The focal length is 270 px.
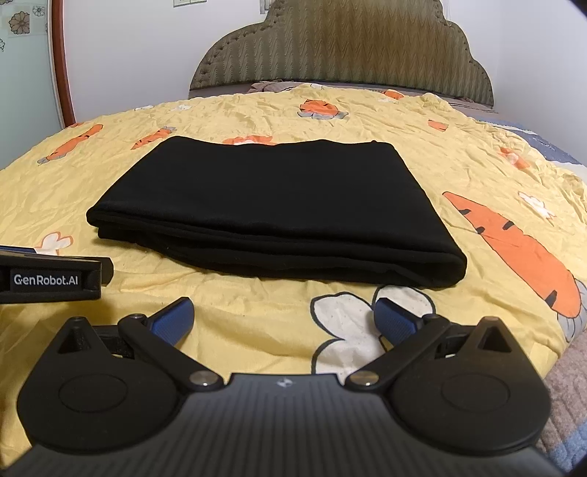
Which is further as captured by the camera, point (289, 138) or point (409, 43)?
point (409, 43)

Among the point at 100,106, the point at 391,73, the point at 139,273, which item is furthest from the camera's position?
the point at 391,73

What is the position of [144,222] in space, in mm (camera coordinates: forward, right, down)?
(172, -98, -8)

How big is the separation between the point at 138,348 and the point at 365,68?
159.6 centimetres

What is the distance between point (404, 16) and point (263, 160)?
1.59 meters

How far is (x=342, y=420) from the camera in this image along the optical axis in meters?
0.04

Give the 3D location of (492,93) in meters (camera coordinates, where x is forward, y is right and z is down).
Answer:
(1.431, 1.575, -1.079)

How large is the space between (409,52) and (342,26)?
444 millimetres

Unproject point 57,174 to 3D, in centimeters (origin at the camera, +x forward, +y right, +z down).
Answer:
(32.2, -37.3, -9.9)

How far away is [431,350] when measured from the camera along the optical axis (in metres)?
0.07

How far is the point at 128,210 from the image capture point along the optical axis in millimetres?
174

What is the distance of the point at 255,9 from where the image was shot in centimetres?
102.1

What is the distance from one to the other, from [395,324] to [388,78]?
63.68 inches

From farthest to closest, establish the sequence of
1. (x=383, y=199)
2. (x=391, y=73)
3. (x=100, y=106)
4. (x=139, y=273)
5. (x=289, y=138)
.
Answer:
(x=391, y=73) > (x=100, y=106) > (x=289, y=138) > (x=383, y=199) > (x=139, y=273)

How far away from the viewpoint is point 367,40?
1153mm

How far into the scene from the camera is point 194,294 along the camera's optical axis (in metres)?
0.16

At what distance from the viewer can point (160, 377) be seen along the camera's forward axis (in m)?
0.05

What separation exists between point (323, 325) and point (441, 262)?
87 millimetres

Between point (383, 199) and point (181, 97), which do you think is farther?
point (181, 97)

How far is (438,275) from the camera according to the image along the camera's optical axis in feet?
0.52

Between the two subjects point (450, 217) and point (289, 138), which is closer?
point (450, 217)

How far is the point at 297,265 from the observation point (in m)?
0.16

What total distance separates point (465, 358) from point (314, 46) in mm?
1484
